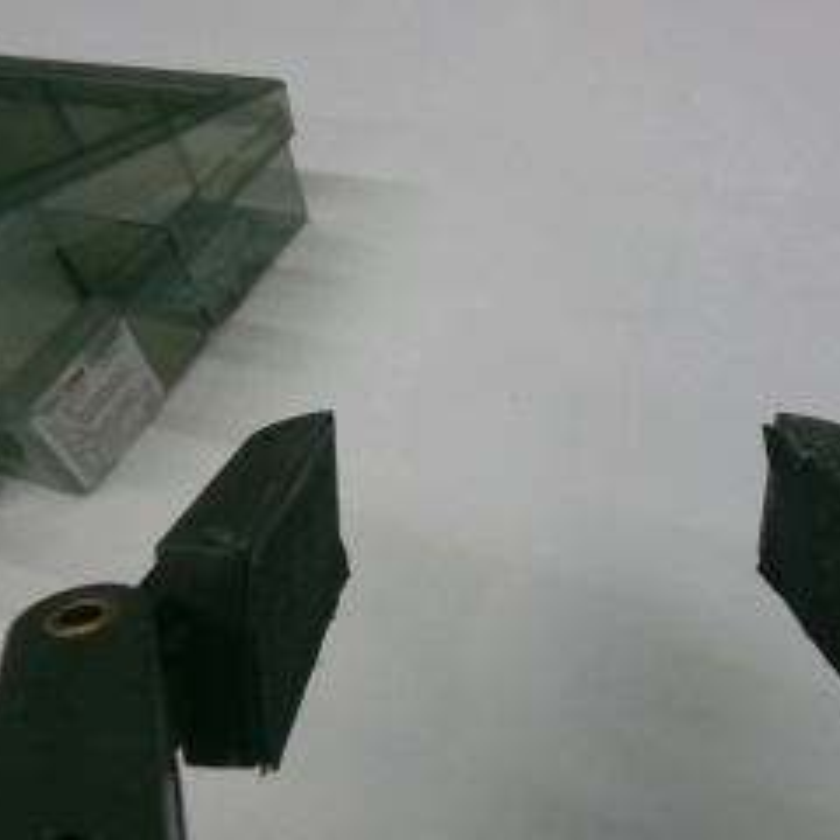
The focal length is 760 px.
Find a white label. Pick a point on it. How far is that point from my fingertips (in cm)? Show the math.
Where the fingertips would meet: pixel (548, 477), depth ≈ 11.2 cm
White label: pixel (99, 400), depth ≈ 19.4 cm
Ahead = object depth - fingertip depth = 19.4 - 11.2 = 8.2 cm
Right of the fingertips ≈ -10.8 cm
Down from the fingertips ≈ -1.3 cm
Straight-line distance = √(ahead² + right² + down²) = √(8.2² + (-10.8)² + (-1.3)²) = 13.6 cm
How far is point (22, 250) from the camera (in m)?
0.178
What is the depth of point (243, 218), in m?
0.230
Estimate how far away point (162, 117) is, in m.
0.248
